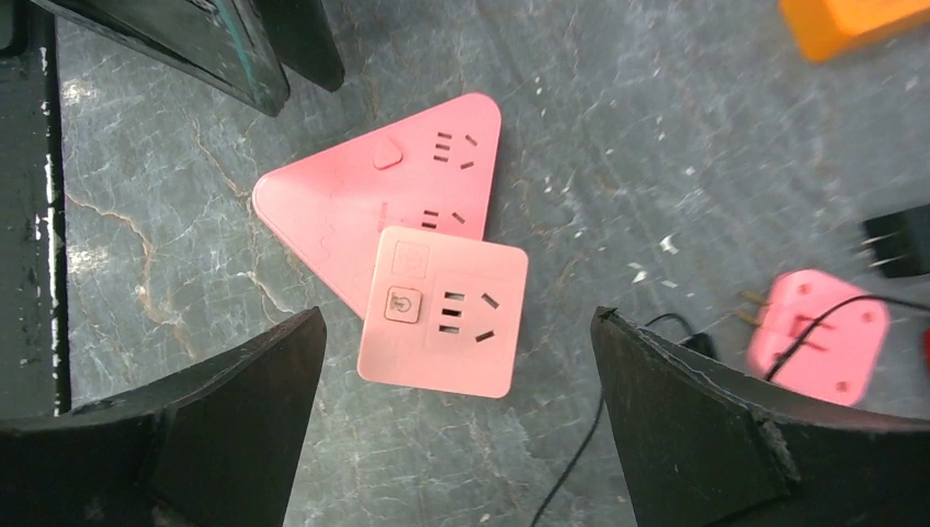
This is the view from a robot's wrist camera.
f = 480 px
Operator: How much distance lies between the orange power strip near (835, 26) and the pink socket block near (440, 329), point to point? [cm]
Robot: About 27.5 cm.
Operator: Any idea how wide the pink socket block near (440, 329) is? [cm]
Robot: About 5.7 cm.
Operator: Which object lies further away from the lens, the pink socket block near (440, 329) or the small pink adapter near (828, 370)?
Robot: The small pink adapter.
